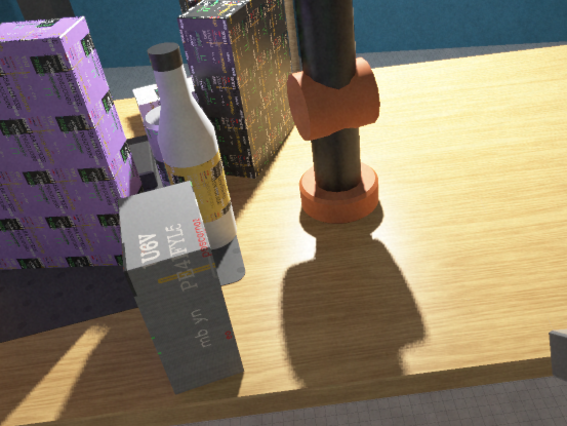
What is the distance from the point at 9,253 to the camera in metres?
0.634

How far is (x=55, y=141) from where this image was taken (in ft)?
1.749

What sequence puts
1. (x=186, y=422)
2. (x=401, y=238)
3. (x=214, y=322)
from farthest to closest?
(x=401, y=238) > (x=186, y=422) > (x=214, y=322)

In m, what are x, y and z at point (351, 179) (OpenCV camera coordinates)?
(0.080, -0.040, 0.629)

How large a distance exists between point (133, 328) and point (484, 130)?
1.792 ft

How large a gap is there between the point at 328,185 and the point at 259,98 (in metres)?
0.169

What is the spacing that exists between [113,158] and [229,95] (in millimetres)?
180

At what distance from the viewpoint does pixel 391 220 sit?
2.090 feet

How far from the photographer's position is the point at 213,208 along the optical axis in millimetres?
603

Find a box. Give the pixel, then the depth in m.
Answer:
(14, 137), 0.534 m

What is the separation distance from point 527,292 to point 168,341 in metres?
0.345

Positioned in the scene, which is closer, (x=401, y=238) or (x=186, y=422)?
(x=186, y=422)

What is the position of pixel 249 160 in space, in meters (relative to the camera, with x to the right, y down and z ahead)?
(-0.045, -0.070, 0.723)

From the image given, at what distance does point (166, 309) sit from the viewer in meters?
0.425

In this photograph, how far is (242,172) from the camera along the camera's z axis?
742 millimetres

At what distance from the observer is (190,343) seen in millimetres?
453

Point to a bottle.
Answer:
(191, 145)

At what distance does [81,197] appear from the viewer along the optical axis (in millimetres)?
574
